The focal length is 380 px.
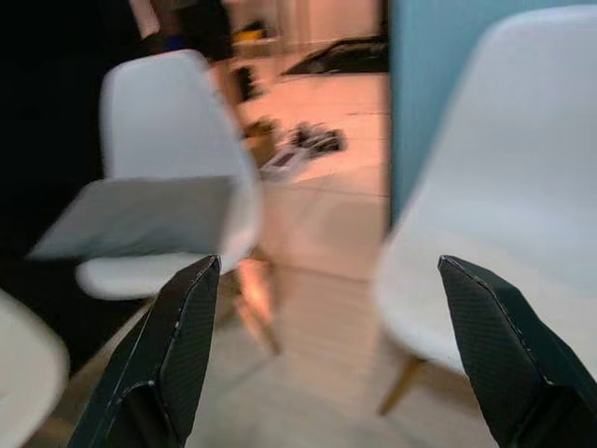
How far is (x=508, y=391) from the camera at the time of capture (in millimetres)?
78

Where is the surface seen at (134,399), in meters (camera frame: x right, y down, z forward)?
(-0.028, 0.031, 0.066)

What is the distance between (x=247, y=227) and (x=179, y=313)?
0.790 m

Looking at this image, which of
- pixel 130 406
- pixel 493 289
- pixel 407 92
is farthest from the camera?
pixel 407 92

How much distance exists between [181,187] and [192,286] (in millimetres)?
857

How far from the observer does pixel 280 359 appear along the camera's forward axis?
40.41 inches

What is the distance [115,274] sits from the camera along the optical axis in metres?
0.838

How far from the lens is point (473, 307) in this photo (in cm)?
9.2

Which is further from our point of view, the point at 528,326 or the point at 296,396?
the point at 296,396

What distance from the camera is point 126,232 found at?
84.0 centimetres

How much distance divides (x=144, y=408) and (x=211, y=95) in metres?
0.988

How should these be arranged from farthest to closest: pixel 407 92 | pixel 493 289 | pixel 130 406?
pixel 407 92 > pixel 493 289 > pixel 130 406

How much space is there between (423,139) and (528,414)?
0.830 meters

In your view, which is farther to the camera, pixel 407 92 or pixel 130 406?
pixel 407 92

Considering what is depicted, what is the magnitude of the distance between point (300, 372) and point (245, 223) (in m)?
0.418

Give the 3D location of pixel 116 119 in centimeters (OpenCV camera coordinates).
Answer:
(-47.9, -26.3, 101.1)

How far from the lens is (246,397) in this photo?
0.948 m

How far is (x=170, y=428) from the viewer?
86 millimetres

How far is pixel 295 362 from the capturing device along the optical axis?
39.78 inches

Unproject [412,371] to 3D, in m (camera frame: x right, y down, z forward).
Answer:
(0.229, 0.303, 0.764)

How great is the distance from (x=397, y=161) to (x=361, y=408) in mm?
579

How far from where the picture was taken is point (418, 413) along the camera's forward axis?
858 millimetres

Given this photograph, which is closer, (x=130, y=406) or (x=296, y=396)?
(x=130, y=406)
